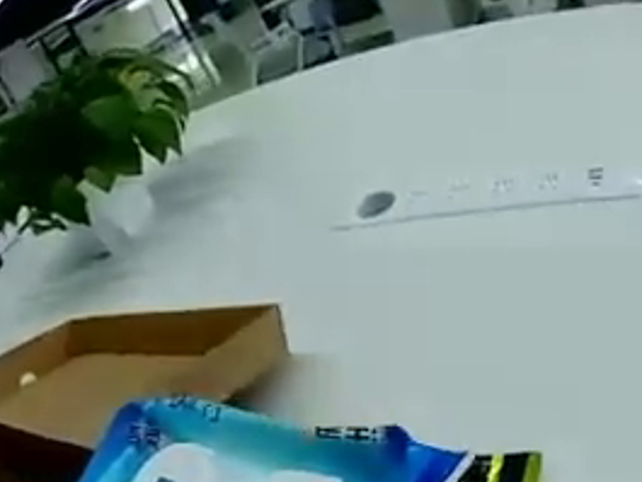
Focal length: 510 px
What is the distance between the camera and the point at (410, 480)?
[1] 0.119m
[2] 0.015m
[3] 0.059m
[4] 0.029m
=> 1
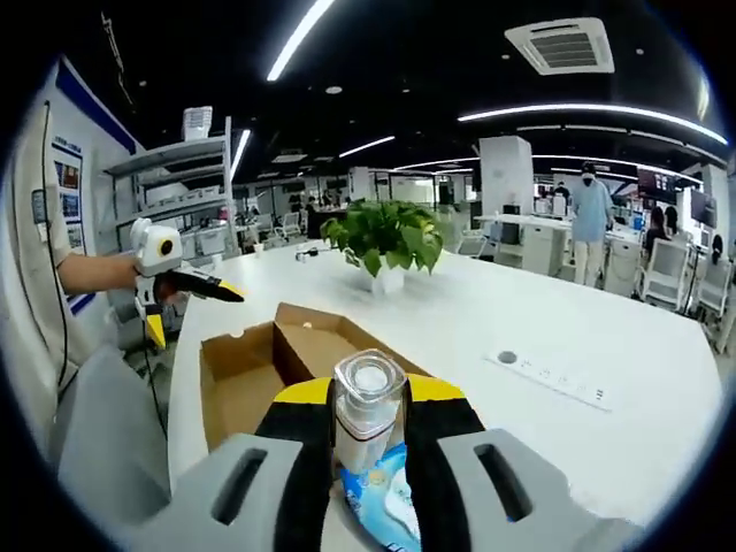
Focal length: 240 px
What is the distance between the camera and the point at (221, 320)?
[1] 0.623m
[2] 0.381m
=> 1
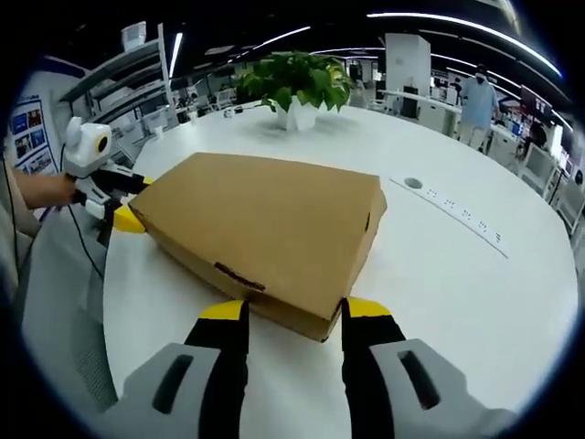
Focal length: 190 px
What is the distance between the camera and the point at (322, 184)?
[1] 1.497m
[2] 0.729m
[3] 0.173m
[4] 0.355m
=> 3
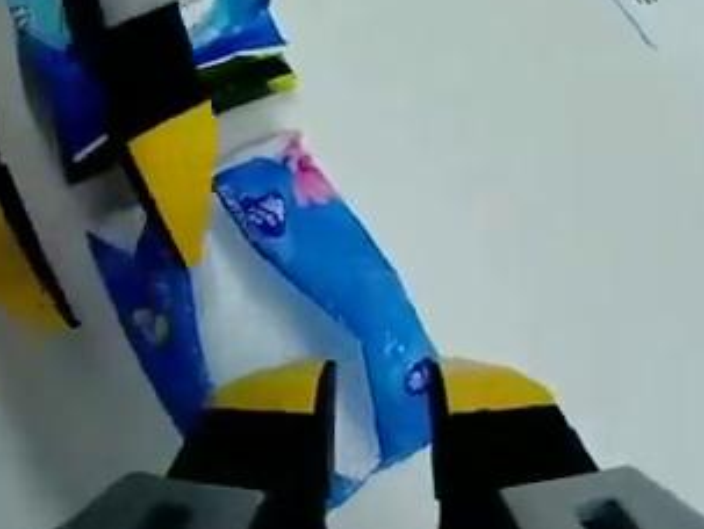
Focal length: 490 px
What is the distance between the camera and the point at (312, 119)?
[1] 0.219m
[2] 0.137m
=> 1
